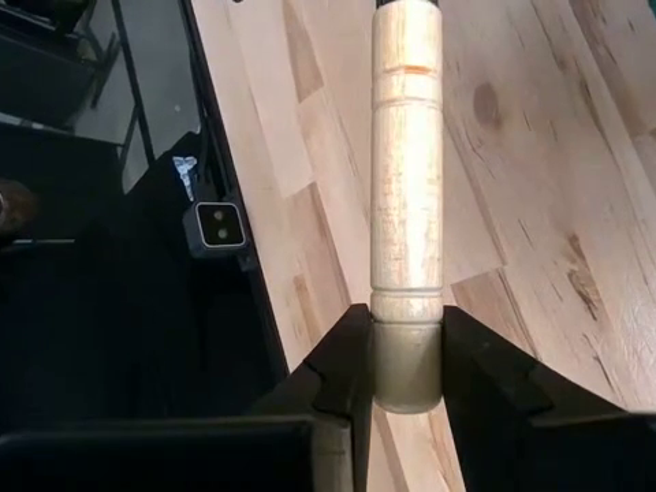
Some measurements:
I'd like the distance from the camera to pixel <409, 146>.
~9.7 cm.

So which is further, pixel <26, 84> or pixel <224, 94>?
Pixel <26, 84>.

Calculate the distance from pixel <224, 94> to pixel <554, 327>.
~37.4 cm.

